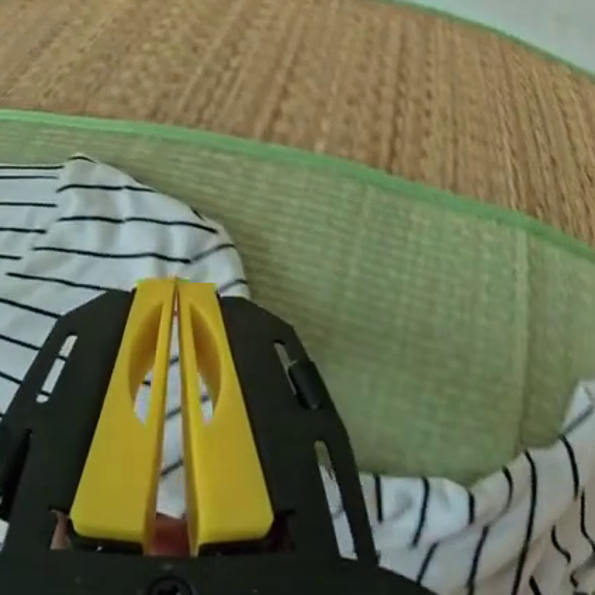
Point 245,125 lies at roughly 31.5 cm from the camera.
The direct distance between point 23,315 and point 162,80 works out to 25.8 cm.
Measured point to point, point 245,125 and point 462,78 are 23.5 cm apart.
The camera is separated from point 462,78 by 36.3 cm.
